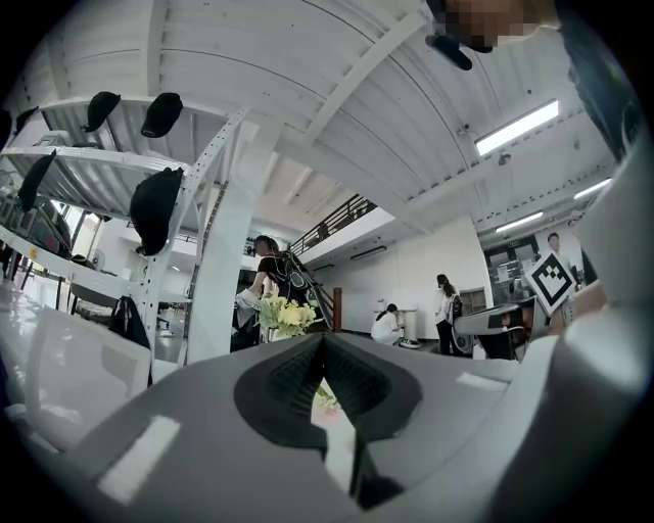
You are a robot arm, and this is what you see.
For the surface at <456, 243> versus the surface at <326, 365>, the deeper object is the surface at <456, 243>.
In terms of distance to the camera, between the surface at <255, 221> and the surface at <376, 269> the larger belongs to the surface at <255, 221>.
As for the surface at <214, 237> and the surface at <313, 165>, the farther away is the surface at <313, 165>.
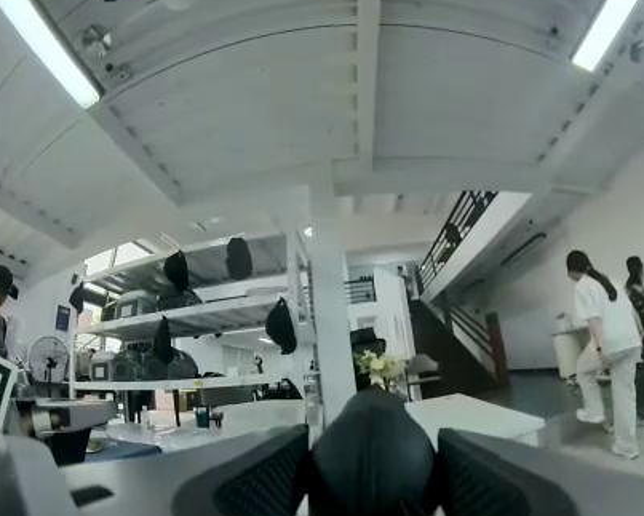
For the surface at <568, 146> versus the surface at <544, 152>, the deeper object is the surface at <544, 152>.
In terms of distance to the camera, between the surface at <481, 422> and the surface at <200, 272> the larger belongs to the surface at <200, 272>.
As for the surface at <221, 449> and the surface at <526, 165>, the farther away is the surface at <526, 165>.
